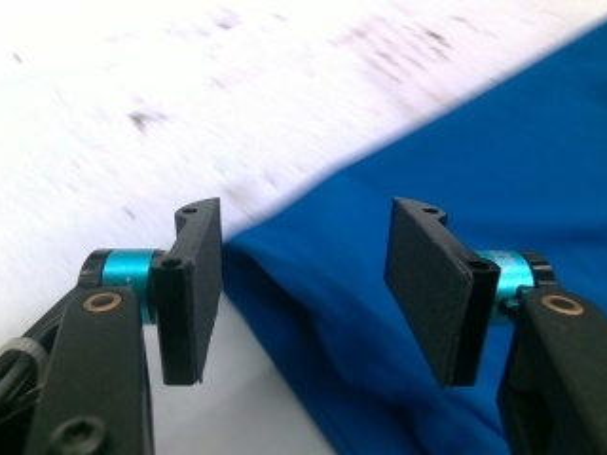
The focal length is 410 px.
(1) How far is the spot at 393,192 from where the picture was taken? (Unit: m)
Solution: 0.18m
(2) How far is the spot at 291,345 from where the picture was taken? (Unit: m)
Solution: 0.13m
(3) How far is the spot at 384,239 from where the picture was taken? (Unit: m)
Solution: 0.16m
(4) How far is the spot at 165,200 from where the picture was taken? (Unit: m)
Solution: 0.15m
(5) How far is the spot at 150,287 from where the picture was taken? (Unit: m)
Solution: 0.08m
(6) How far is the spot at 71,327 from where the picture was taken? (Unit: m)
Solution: 0.06m
